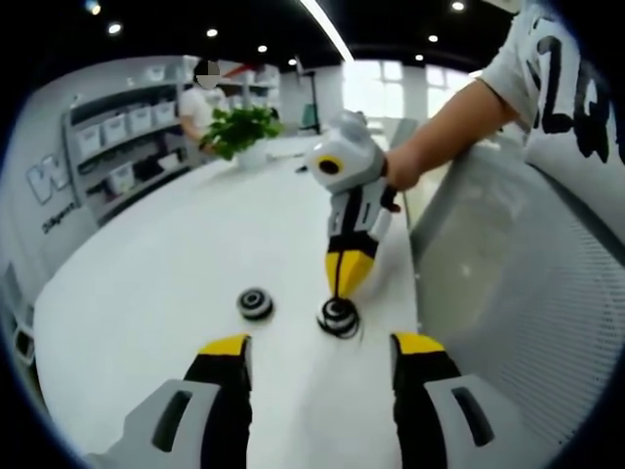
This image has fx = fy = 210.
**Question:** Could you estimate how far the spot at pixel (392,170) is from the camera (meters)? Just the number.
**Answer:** 0.233

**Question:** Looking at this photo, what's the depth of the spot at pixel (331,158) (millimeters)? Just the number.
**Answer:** 201

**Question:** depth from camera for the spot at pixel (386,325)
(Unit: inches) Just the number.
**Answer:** 8.0

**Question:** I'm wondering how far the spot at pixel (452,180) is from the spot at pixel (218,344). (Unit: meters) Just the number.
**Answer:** 0.352

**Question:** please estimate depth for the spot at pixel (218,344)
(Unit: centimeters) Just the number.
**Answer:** 9.0

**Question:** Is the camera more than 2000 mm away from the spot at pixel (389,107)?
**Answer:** yep

